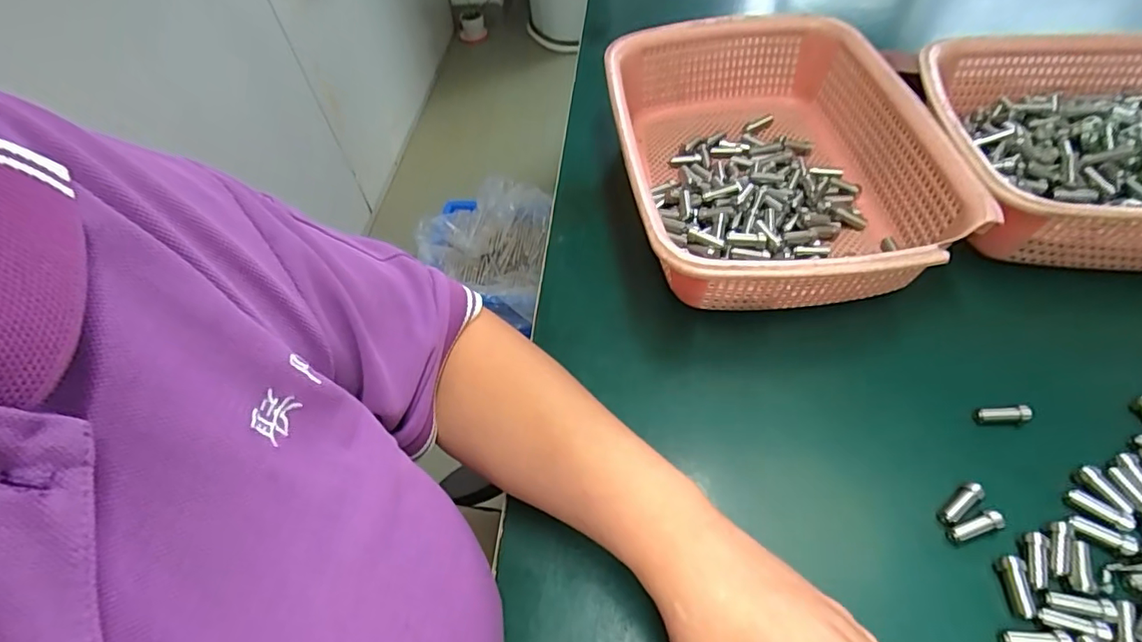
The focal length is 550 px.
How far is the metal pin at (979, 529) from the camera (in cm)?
28.6
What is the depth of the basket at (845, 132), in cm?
42.1
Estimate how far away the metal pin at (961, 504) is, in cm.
29.4
